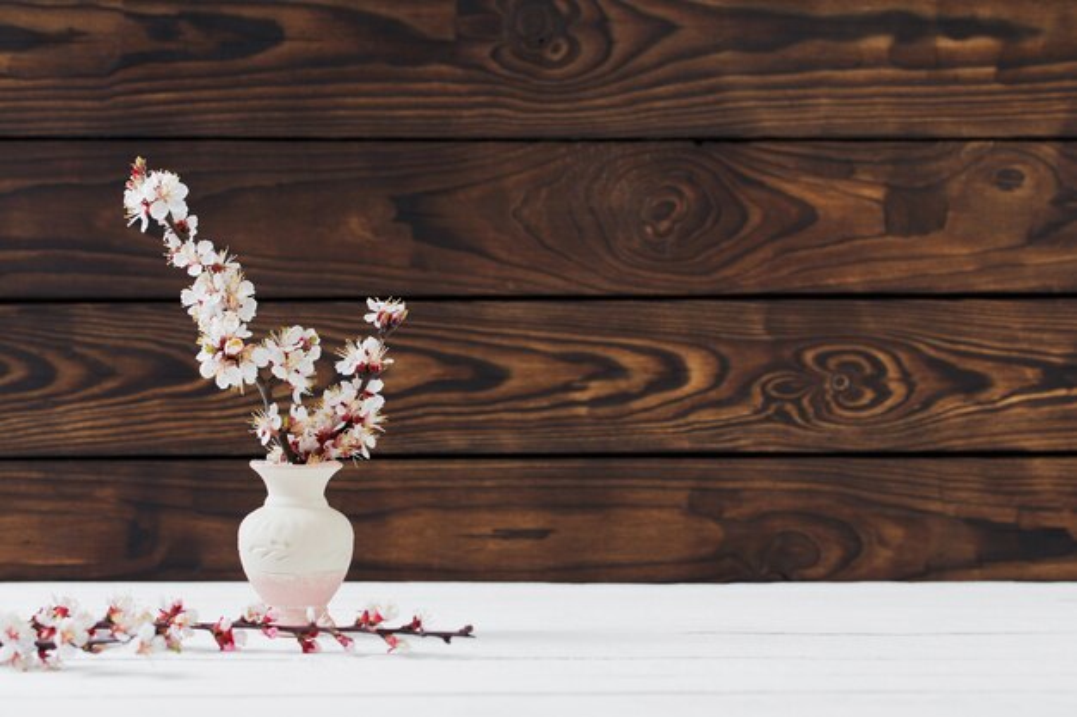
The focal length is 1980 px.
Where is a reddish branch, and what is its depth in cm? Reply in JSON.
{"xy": [283, 628], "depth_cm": 99.6}
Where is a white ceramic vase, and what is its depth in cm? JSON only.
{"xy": [296, 540], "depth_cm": 101.7}
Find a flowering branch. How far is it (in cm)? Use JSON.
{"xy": [276, 351], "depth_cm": 102.4}
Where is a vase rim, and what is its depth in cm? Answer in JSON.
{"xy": [296, 466], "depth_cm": 102.5}
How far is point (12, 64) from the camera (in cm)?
130.3
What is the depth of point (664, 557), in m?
1.312
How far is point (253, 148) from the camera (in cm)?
130.4
